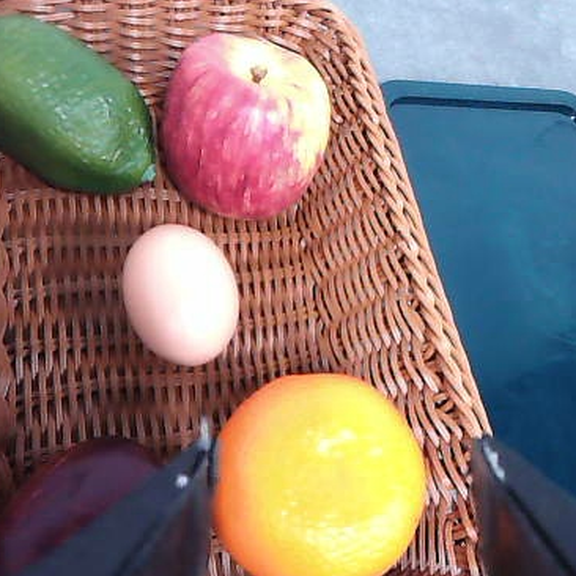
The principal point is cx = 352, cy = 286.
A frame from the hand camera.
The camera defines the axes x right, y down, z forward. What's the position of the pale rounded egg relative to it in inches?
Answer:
[-2.5, 0.0, 10.5]
